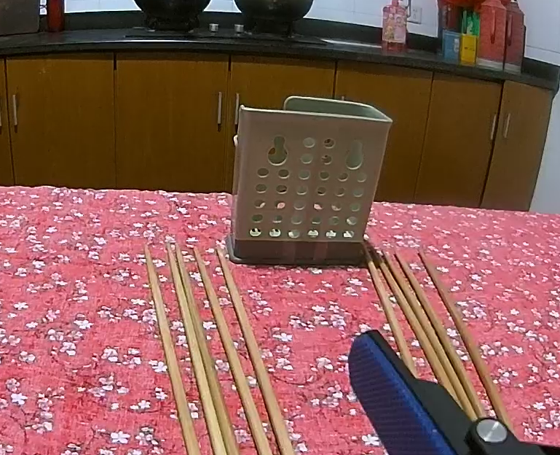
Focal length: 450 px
Is the separation between the point at (138, 37) and the camera under 270 centimeters? Yes
The point at (515, 122) or the point at (148, 69), farther from camera? point at (515, 122)
What's the difference between how far the point at (243, 79) is and how far the point at (247, 291) is from the camera? In centimetres, please. Just the number. 107
So how far away from us is the point at (188, 87) in this picture? In centimetres, please. Just the number. 141
Depth estimate for the point at (427, 98), please. In centimetres, please. Just the number. 165
how far the point at (247, 291) from the point at (188, 87)
In centimetres, please. Just the number. 119
